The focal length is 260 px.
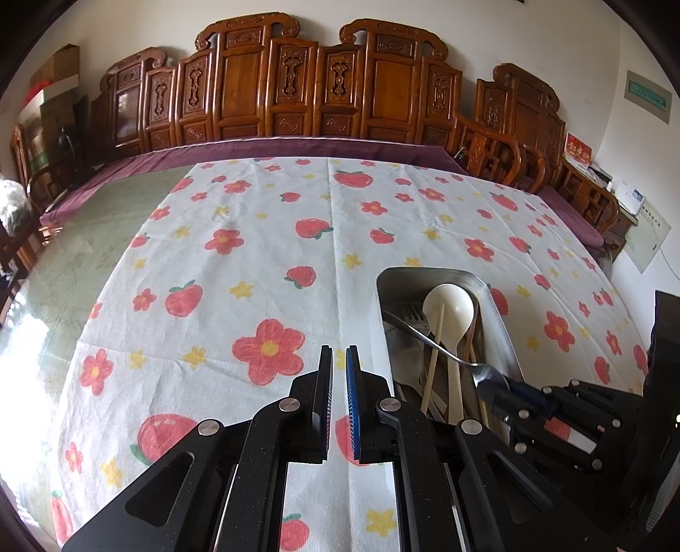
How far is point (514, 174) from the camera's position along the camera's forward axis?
65.3 cm

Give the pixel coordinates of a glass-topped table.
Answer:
(85,254)

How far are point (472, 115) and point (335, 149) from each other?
0.801 metres

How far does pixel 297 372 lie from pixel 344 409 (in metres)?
0.053

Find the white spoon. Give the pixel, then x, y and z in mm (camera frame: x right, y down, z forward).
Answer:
(448, 301), at (114, 13, 259)

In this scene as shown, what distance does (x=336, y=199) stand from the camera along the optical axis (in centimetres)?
42.4

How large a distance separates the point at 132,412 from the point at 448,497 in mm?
264

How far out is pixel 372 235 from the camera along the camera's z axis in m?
0.365

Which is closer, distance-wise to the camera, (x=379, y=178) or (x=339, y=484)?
(x=339, y=484)

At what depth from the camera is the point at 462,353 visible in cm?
24.0

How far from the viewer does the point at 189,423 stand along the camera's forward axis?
0.578 ft

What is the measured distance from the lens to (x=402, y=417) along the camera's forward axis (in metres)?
0.073

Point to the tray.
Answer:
[498,316]

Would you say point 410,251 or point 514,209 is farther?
point 514,209

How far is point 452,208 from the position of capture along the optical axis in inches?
17.82

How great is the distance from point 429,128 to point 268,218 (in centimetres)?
107.9

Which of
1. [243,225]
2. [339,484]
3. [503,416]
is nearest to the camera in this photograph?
[503,416]

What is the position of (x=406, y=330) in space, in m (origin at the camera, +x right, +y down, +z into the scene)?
(0.064, 0.039, 0.242)

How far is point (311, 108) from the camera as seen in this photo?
970 millimetres

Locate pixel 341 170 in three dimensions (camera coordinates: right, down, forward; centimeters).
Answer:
(0.5, -25.0, 51.3)
